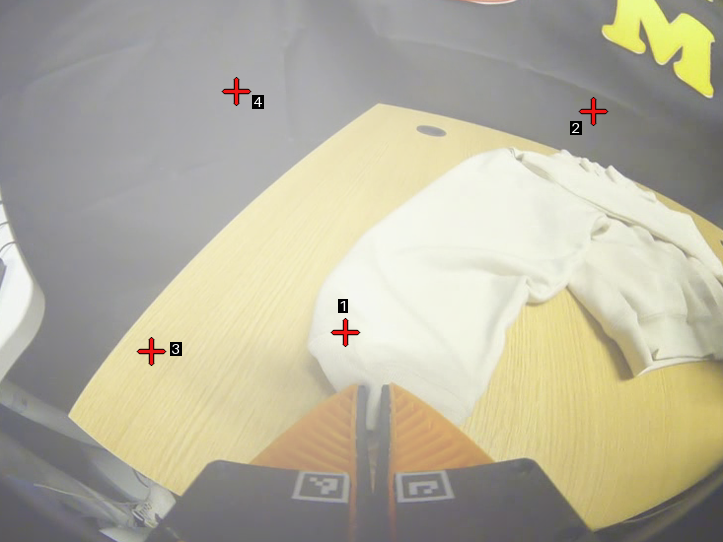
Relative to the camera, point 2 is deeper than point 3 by 27.6 centimetres.
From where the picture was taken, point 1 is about 17.1 centimetres away.
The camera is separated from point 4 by 52.4 centimetres.
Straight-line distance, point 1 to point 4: 63.4 centimetres.
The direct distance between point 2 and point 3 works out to 81.1 centimetres.
